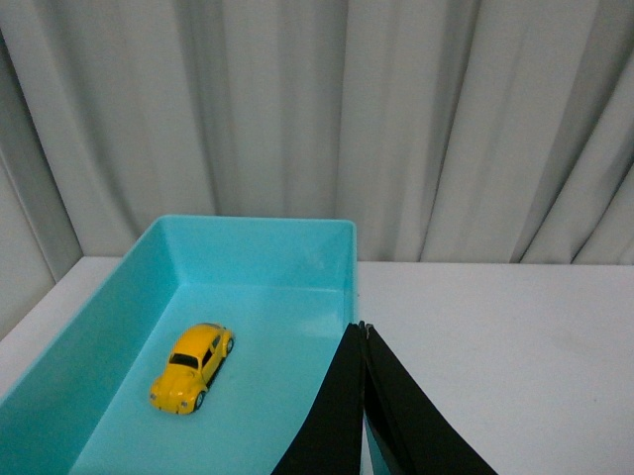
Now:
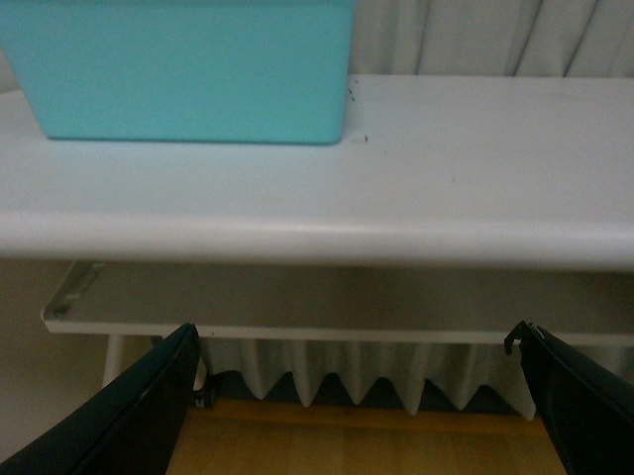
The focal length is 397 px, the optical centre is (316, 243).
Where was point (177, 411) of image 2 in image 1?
on the gripper
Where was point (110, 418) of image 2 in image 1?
on the gripper
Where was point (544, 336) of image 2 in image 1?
on the gripper
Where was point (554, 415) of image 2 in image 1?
on the gripper
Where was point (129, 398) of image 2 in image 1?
on the gripper
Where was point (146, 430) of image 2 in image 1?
on the gripper
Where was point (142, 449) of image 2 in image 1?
on the gripper
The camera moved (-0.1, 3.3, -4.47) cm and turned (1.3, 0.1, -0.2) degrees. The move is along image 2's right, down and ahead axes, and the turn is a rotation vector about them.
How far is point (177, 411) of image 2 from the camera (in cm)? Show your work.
Match in image 1: it moves with the camera, so can't triangulate
Depth by eye ≈ 8.7 cm
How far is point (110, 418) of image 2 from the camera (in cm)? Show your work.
Match in image 1: it moves with the camera, so can't triangulate
Depth by eye ≈ 6.7 cm
